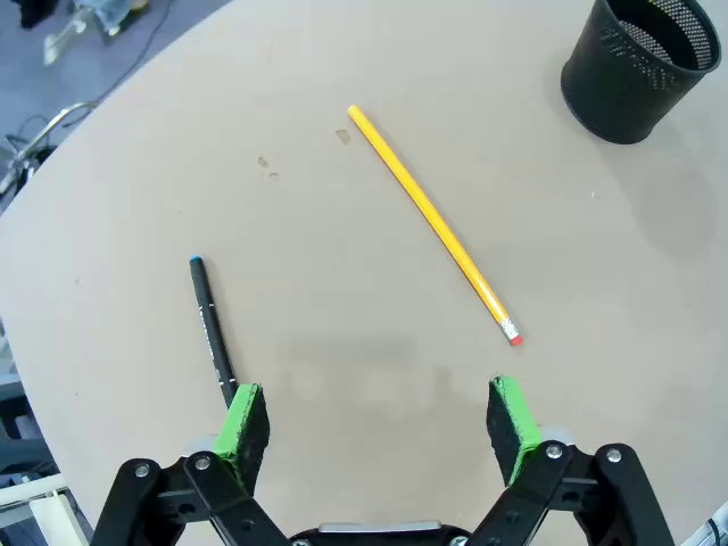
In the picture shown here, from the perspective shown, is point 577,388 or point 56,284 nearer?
point 577,388

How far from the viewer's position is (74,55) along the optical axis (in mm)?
1558

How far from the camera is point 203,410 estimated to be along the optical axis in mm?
261

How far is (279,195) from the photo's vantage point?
10.59 inches

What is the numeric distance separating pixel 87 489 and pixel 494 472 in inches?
13.19

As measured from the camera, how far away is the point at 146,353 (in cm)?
27.3

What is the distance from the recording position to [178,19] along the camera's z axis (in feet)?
4.762

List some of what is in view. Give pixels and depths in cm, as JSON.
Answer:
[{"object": "pencil", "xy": [432, 222], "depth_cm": 24.8}, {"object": "dark pen", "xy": [211, 324], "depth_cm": 26.1}, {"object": "holder", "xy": [643, 63], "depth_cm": 15.8}]

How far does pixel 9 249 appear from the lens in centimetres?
31.2

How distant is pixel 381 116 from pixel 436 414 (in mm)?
197

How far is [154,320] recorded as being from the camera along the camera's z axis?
27.4 centimetres

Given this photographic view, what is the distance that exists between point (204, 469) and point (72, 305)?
28.9 cm

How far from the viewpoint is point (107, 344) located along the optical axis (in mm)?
279

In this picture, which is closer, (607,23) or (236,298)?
(607,23)

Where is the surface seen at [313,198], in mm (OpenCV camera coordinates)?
(-33, -52, 265)

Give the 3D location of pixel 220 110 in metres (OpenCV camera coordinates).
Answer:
(-0.109, -0.128, 0.284)

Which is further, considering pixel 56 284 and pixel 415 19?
pixel 56 284

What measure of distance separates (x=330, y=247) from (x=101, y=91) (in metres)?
1.867
